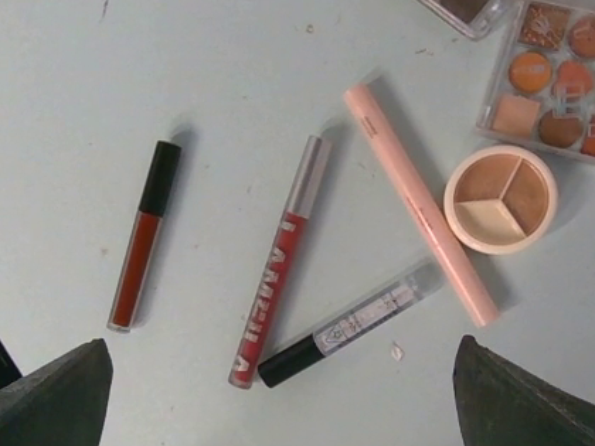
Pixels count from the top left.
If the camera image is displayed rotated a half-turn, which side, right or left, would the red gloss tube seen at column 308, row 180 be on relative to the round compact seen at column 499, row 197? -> right
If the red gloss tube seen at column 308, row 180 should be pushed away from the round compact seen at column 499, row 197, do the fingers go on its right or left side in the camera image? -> right
